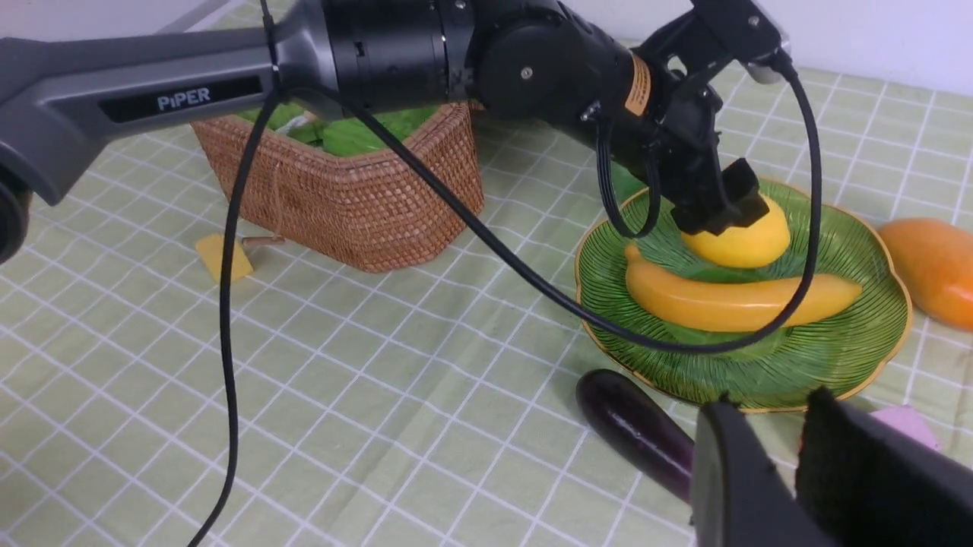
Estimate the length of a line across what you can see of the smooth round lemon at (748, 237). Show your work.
Real span ≈ 6.5 cm
Endpoints: (705, 259), (786, 219)
Apparent span = sqrt((786 - 705)^2 + (259 - 219)^2) = 90 px
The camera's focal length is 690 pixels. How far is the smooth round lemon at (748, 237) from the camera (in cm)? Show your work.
Distance = focal length * real span / apparent span = 690 * 6.5 / 90 = 49.8 cm
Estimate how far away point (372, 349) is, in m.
0.599
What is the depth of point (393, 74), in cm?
31.9
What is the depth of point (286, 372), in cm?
59.0
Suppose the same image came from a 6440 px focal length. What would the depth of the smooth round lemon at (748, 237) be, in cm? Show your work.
Distance = focal length * real span / apparent span = 6440 * 6.5 / 90 = 465.1 cm
